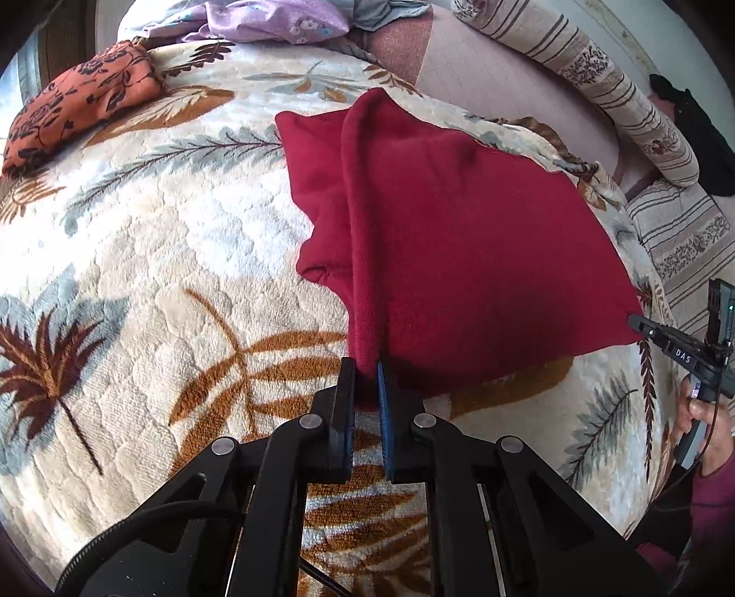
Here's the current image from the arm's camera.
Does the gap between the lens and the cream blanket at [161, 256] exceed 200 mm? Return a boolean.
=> False
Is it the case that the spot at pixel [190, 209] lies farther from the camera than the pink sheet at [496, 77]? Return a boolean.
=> False
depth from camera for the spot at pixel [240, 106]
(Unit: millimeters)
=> 214 mm.
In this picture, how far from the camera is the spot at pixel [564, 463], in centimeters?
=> 13.6 cm.
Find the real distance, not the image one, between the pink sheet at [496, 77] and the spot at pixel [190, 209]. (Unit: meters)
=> 0.577 m.
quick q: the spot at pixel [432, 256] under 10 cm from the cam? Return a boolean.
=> False
